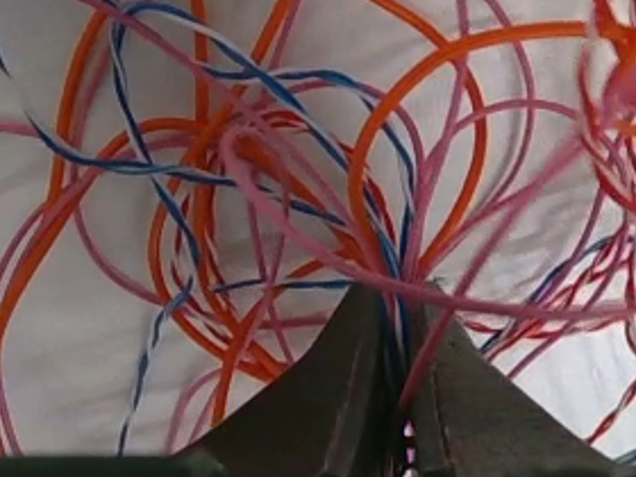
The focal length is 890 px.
### which is nearer, the spot at pixel (355, 437) or the spot at pixel (516, 157)
The spot at pixel (355, 437) is nearer the lens.

### Distance from camera to the spot at pixel (310, 73): does it exceed 290 mm? Return a boolean.
false

### distance from camera to the spot at pixel (17, 212)?
Estimated at 151 mm.

### Please compute the straight-line distance between the spot at pixel (355, 437) and the spot at pixel (17, 212).
Around 89 mm, point to point.

